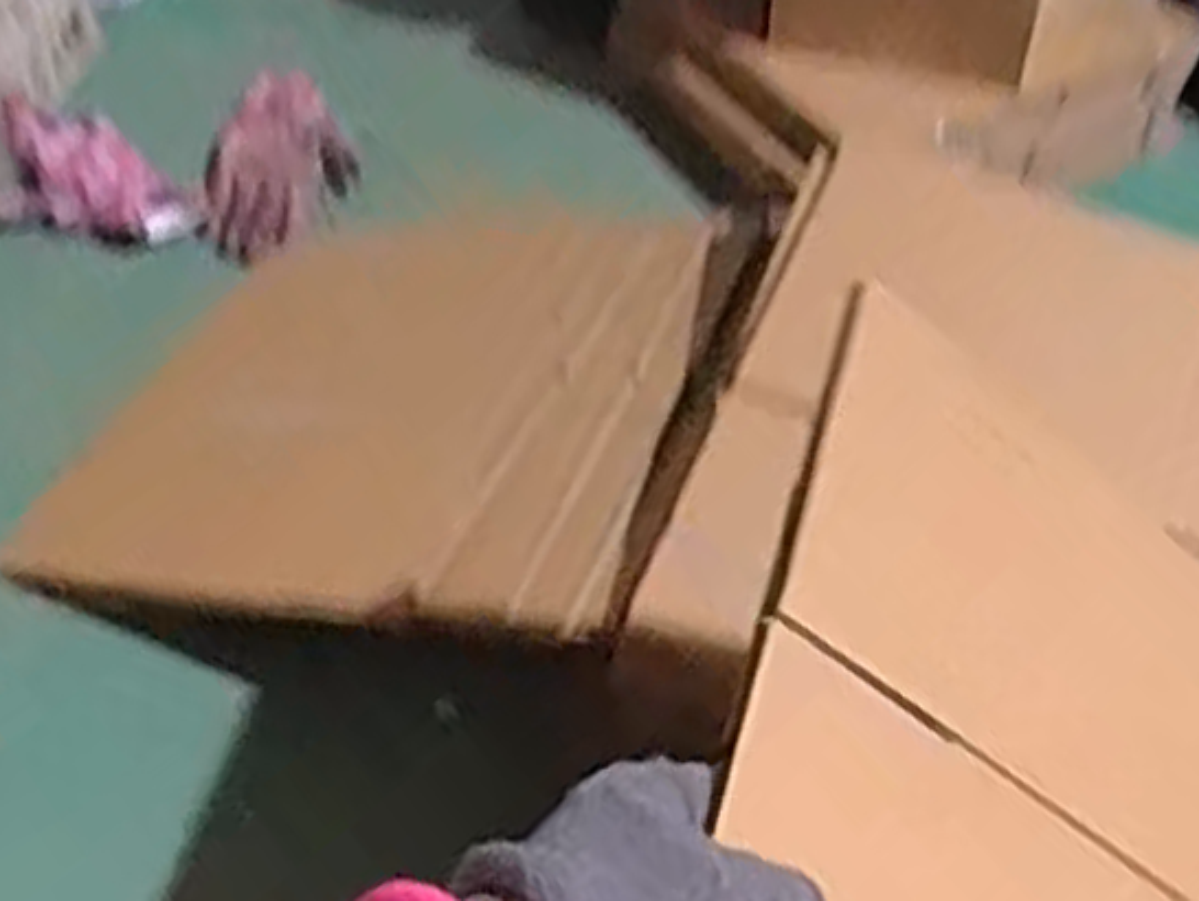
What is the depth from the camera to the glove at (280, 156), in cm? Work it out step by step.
Edge pixels: (328, 108), (202, 233)
Physical size across the line of sight ~ 13.7 cm
Size in pixels = sqrt((328 - 202)**2 + (233 - 108)**2) = 177 px
Focal length ~ 1590 px
Depth = focal length * physical size / size in pixels = 1590 * 13.7 / 177 = 123.1 cm
